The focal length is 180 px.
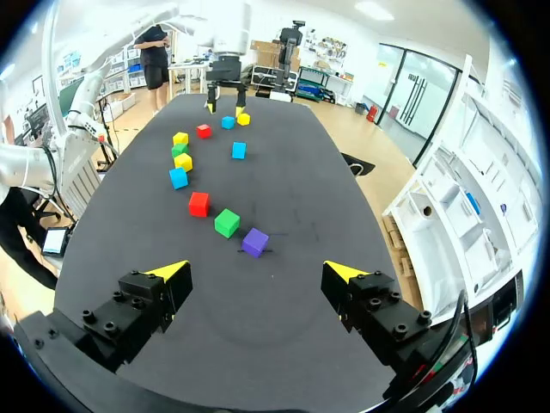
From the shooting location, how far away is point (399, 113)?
2.810m

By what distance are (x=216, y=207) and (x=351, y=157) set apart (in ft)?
2.850

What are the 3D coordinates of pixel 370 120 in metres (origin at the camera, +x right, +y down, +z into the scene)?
(2.577, -1.959, 3.532)

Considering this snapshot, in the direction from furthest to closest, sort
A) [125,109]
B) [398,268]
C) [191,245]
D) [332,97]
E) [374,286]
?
1. [332,97]
2. [125,109]
3. [398,268]
4. [191,245]
5. [374,286]

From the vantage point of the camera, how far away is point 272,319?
0.215m

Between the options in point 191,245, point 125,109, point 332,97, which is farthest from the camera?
point 332,97

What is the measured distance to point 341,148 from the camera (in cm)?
219.2

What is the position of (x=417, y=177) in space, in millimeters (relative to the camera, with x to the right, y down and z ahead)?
(1213, -185, 1053)

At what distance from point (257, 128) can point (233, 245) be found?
0.413 meters

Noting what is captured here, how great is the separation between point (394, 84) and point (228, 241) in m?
4.604

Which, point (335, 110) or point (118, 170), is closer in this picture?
point (118, 170)

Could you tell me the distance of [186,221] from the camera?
0.300 metres

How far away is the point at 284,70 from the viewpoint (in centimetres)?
202.0

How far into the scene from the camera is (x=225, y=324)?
20.1 cm

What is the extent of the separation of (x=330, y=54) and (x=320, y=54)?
0.239 metres

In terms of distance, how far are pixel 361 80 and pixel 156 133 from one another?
192.38 inches

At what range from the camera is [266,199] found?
1.191 feet

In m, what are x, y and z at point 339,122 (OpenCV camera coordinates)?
(1.338, -1.404, 2.847)

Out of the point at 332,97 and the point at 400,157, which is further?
the point at 332,97

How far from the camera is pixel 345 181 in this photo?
1.458ft

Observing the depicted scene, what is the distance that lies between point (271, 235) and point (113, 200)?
34.9cm

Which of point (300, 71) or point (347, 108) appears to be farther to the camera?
point (347, 108)

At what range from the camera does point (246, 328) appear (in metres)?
0.202
